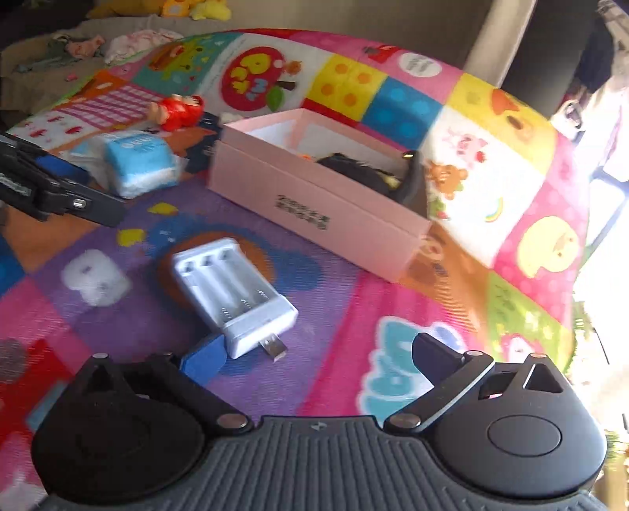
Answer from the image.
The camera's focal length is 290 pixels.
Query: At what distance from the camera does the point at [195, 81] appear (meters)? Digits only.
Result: 0.434
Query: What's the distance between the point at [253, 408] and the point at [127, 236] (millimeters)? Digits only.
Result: 155
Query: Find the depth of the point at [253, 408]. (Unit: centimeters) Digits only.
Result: 13.8
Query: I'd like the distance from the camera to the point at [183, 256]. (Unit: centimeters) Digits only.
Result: 16.7
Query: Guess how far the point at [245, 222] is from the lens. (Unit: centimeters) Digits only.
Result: 25.1
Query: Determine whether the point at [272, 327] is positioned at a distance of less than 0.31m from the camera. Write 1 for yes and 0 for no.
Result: 1
